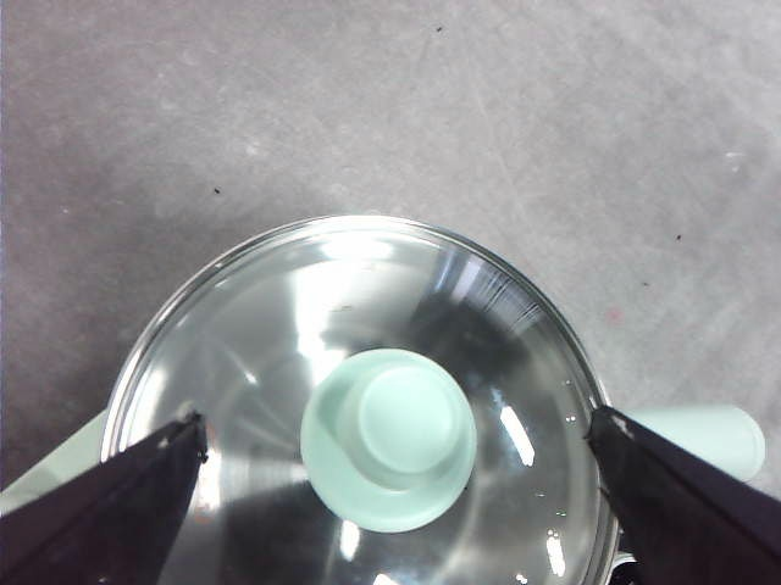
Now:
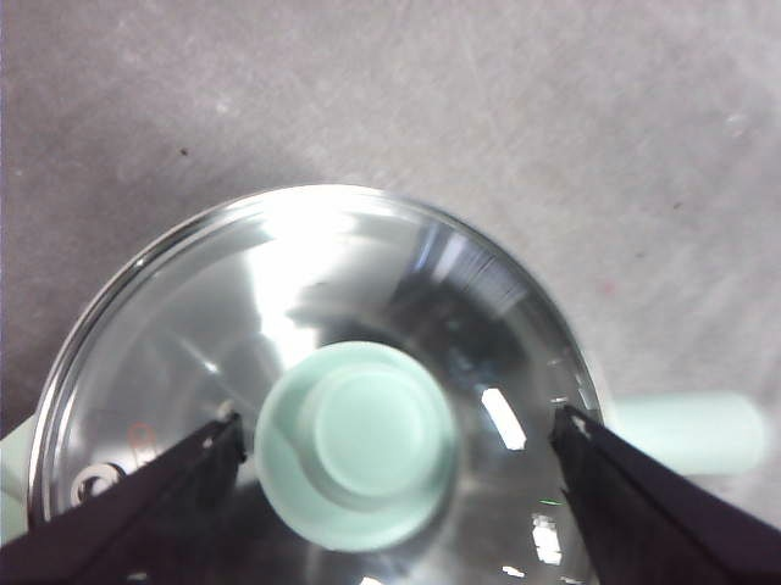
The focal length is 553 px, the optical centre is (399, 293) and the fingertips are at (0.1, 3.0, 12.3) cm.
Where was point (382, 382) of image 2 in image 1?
[415, 377]
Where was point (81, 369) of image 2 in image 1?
[142, 375]
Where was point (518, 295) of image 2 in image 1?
[534, 316]
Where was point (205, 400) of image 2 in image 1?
[240, 409]
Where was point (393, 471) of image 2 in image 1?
[426, 451]
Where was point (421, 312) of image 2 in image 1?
[440, 332]
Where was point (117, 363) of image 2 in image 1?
[174, 371]
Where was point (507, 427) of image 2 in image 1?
[517, 435]
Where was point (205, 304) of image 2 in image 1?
[250, 320]
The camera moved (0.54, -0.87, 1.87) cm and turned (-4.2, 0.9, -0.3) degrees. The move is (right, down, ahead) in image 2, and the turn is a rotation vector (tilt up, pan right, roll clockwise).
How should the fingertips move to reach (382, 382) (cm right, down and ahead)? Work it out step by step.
In image 1: (415, 377)
Lens distortion: small
Without the rotation = (415, 377) rotated by (4.2, -0.9, 0.3) degrees = (406, 336)
Shift in y = 336 - 382 = -46 px
Pixels from centre = 336 - 293 = 43 px
Depth = (focal length · move down - pixels from centre · move ahead) / shift = (553 · (-0.87) - 43 · 1.87) / (-46) = (-481.11 - 80.41) / (-46) = -561.52 / (-46) = 12.2 cm
Right of the camera = (x - centre x) · depth / focal length = (382 - 399) · 12.2 / 553 = -0.4 cm
Down from the camera = (y - centre y) · depth / focal length = (382 - 293) · 12.2 / 553 = 2.0 cm
From the fingertips = (right, down, depth) - fingertips = (-0.4, 2.0, 12.2) - (0.1, 3.0, 12.3) = (-0.5, -1.0, -0.1) cm
Between the fingers? yes
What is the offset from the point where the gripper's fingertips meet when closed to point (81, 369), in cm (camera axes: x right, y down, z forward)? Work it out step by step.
In image 1: (142, 375)
Lens distortion: small
Without the rotation = (142, 375) rotated by (4.2, -0.9, 0.3) degrees = (133, 333)
Shift in x = 133 - 81 = 52 px
Pixels from centre = 133 - 399 = -266 px
Depth = (focal length · move right - pixels from centre · move ahead) / shift = (553 · 0.54 - (-266) · 1.87) / 52 = (298.62 - (-497.42)) / 52 = 796.04 / 52 = 15.3 cm
Right of the camera = (x - centre x) · depth / focal length = (81 - 399) · 15.3 / 553 = -8.8 cm
Down from the camera = (y - centre y) · depth / focal length = (369 - 293) · 15.3 / 553 = 2.1 cm
From the fingertips = (right, down, depth) - fingertips = (-8.8, 2.1, 15.3) - (0.1, 3.0, 12.3) = (-8.9, -0.9, 3.0) cm
Between the fingers? no
